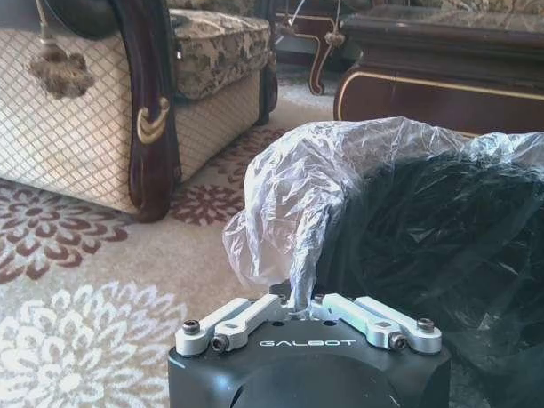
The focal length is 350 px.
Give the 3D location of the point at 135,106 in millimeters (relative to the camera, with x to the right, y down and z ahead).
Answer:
(-292, -209, 754)

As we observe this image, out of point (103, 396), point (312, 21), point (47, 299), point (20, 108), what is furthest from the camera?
point (312, 21)

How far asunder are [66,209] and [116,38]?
0.498m

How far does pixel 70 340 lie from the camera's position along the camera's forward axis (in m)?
0.612

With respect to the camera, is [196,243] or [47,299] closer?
[47,299]

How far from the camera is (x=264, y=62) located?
1.233m

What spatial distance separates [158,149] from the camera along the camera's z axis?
2.733 feet

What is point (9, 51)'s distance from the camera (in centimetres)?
74.8

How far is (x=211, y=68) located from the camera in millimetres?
902

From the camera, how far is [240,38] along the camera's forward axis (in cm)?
99.8

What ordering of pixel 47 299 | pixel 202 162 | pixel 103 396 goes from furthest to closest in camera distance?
pixel 202 162 → pixel 47 299 → pixel 103 396

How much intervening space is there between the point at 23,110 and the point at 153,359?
0.650 metres

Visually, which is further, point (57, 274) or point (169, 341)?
point (57, 274)

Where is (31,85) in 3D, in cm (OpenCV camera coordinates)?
(-53.0, -26.1, 77.8)

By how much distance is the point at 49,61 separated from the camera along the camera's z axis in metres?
0.543

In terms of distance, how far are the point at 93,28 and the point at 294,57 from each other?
7.148ft

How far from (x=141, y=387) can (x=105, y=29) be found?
2.025ft

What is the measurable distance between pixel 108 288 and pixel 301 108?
1339 millimetres

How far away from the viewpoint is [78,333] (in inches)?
24.58

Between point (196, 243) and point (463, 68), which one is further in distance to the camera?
point (196, 243)

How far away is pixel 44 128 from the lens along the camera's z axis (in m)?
0.816

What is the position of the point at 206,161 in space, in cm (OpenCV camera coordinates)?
(-20.8, -13.6, 112.6)
